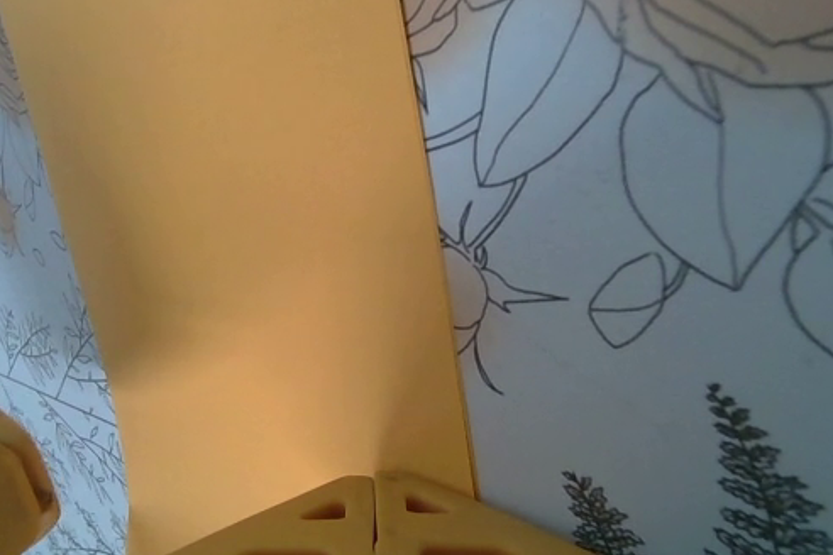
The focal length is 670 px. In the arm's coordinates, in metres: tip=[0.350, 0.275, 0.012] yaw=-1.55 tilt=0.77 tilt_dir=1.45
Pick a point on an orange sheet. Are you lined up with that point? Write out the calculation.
Orange sheet: pixel (205, 22)
Going straight down, the gripper lands at: (383, 505)
Gap right in the picture ~ -0.031 m
Gap up in the picture ~ 0.064 m
Picture right, in the arm's axes = (cos(yaw), sin(yaw)) = (cos(-1.55), sin(-1.55)) = (0.021, -1.000)
Picture up, in the arm's axes = (-sin(yaw), cos(yaw)) = (1.000, 0.021)
Move = gap right * picture right + gap up * picture up = -0.031 * (0.021, -1.000) + 0.064 * (1.000, 0.021) = (0.063, 0.032) m
Target = tip + move = (0.350, 0.275) + (0.063, 0.032) = (0.413, 0.307) m
Length of the move = sqrt(0.063**2 + 0.032**2) = 0.071 m
Lined up (within 0.02 m)? 0.071 >= 0.02, so no
